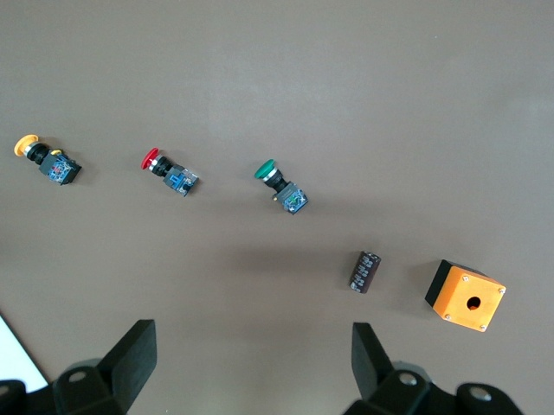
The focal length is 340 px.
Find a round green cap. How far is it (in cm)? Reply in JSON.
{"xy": [268, 166], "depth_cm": 49.4}
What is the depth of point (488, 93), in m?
0.498
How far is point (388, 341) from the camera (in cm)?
57.6
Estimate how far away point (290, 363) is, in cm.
58.5
